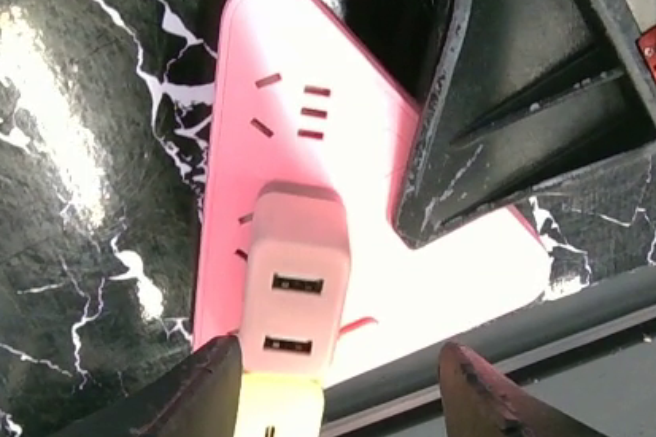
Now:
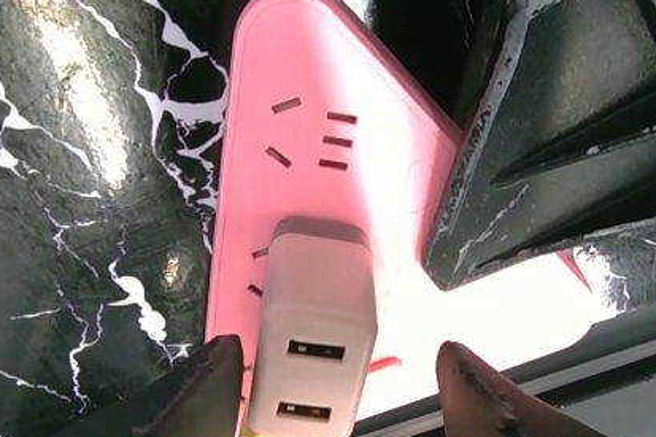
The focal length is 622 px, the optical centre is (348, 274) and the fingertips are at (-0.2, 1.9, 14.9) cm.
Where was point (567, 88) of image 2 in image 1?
[510, 55]
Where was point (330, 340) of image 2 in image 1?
[310, 274]
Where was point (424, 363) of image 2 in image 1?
[398, 324]
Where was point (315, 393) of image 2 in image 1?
[297, 326]
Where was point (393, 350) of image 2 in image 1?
[368, 310]
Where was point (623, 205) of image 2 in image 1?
[565, 159]
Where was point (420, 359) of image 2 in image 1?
[393, 320]
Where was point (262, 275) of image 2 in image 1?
[248, 238]
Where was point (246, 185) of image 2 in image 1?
[233, 155]
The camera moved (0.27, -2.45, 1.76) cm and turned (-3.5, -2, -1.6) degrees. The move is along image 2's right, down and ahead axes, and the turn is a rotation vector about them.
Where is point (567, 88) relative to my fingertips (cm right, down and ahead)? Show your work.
Same point in image 1: (510, 55)
Lens distortion: small
Without the rotation = (510, 55) rotated by (3.5, 2, 1.6) degrees = (544, 14)
Parallax in y = 14 - 88 = -74 px
Pixels from centre = 14 - 274 = -260 px
Depth = (focal length × move down - pixels from centre × move ahead) / parallax = (622 × (-2.45) - (-260) × 1.76) / (-74) = (-1523.9 - (-457.6)) / (-74) = -1066.3 / (-74) = 14.4 cm
Right of the camera = (x - centre x) × depth / focal length = (567 - 348) × 14.4 / 622 = 5.1 cm
Down from the camera = (y - centre y) × depth / focal length = (88 - 274) × 14.4 / 622 = -4.3 cm
Offset = (right, down, depth) - fingertips = (5.1, -4.3, 14.4) - (-0.2, 1.9, 14.9) = (5.3, -6.2, -0.5) cm
Would the fingertips close on that exact spot? no
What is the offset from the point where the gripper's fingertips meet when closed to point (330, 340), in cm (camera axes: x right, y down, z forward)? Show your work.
Same point in image 1: (310, 274)
Lens distortion: small
Without the rotation = (310, 274) rotated by (3.5, 2, 1.6) degrees = (332, 235)
Parallax in y = 235 - 340 = -105 px
Pixels from centre = 235 - 274 = -39 px
Depth = (focal length × move down - pixels from centre × move ahead) / parallax = (622 × (-2.45) - (-39) × 1.76) / (-105) = (-1523.9 - (-68.64)) / (-105) = -1455.26 / (-105) = 13.9 cm
Right of the camera = (x - centre x) × depth / focal length = (330 - 348) × 13.9 / 622 = -0.4 cm
Down from the camera = (y - centre y) × depth / focal length = (340 - 274) × 13.9 / 622 = 1.5 cm
Offset = (right, down, depth) - fingertips = (-0.4, 1.5, 13.9) - (-0.2, 1.9, 14.9) = (-0.2, -0.4, -1.0) cm
Would the fingertips close on that exact spot? maybe
